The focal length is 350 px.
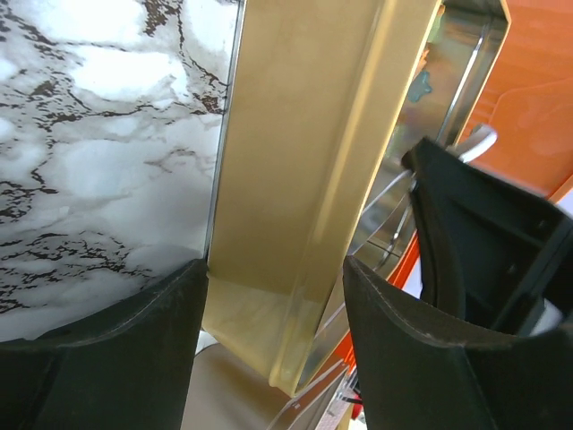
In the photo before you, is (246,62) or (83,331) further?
(246,62)

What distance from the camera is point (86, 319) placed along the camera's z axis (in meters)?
0.083

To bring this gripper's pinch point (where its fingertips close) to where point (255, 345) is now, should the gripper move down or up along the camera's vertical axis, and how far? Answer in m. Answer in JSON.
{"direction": "down", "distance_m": 0.033}

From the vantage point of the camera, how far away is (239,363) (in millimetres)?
192

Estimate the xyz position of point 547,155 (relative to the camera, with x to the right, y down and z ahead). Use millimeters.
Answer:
(274, -68, 367)

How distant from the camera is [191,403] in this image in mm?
172

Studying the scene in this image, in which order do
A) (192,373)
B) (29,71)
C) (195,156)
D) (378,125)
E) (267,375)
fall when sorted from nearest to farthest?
1. (29,71)
2. (378,125)
3. (195,156)
4. (267,375)
5. (192,373)

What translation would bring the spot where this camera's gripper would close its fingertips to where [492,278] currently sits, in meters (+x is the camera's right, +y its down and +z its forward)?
(0.103, 0.009, 0.015)

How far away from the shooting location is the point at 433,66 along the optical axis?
22.2 centimetres

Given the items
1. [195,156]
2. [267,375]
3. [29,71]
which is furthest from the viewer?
[267,375]

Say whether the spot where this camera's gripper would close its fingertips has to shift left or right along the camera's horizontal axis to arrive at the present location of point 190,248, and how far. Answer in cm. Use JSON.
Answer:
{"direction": "left", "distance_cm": 3.3}

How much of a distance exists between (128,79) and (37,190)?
3.4 cm

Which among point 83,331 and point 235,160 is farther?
point 235,160

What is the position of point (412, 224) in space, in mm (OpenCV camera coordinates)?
(91, 4, 259)

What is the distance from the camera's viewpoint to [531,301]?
0.144m

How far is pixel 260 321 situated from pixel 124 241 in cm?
5.9

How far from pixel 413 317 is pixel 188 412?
0.139 meters

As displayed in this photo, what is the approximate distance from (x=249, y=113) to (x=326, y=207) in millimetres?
40

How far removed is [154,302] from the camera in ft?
0.308

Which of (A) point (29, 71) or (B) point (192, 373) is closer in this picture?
(A) point (29, 71)

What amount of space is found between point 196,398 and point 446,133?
0.724 feet

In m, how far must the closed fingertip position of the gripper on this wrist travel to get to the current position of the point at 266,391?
0.077

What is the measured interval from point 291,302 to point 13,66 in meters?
0.100

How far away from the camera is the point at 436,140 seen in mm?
239

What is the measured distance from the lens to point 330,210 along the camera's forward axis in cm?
10.9

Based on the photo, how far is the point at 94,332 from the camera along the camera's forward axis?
7.2 cm

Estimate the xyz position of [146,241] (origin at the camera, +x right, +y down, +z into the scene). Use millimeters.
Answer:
(-48, 7, 118)
